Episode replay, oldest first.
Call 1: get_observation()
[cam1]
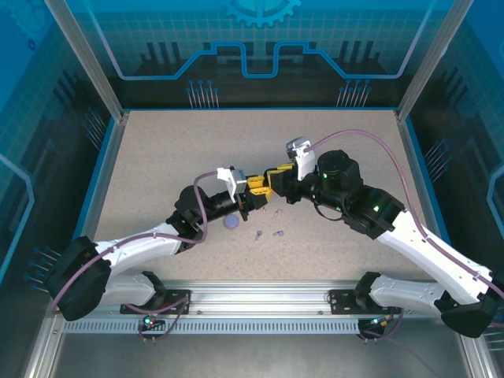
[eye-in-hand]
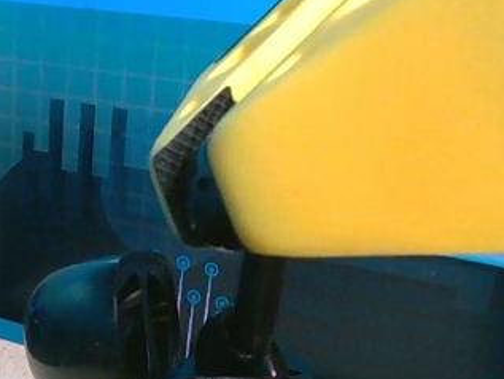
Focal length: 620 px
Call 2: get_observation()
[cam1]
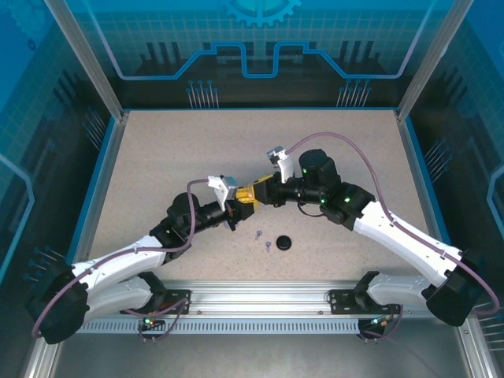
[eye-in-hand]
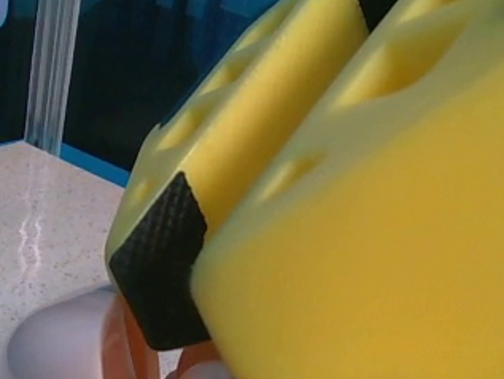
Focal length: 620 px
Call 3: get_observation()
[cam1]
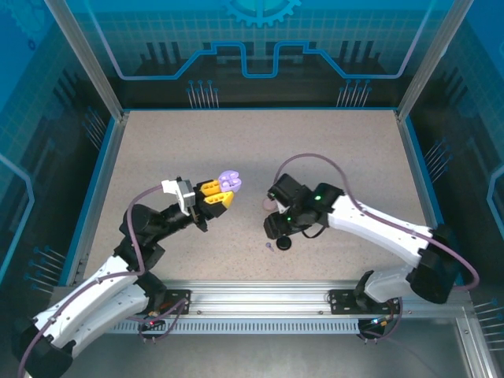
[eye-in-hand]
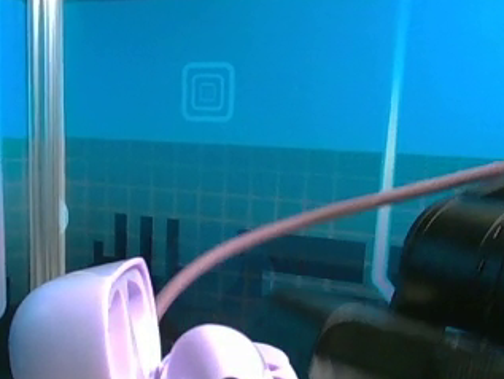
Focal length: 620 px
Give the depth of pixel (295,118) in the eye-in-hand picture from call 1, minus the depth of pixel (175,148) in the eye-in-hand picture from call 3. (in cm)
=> -80.0cm.
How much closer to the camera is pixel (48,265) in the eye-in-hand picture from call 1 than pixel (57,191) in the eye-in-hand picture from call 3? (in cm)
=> 13.0cm.
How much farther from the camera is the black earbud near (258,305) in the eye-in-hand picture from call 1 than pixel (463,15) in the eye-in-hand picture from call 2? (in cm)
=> 2.1cm.
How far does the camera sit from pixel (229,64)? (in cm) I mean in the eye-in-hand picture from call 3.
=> 82.6cm.
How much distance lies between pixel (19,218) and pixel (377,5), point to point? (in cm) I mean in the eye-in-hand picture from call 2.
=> 60.6cm.
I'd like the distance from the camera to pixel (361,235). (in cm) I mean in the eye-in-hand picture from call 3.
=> 77.3cm.
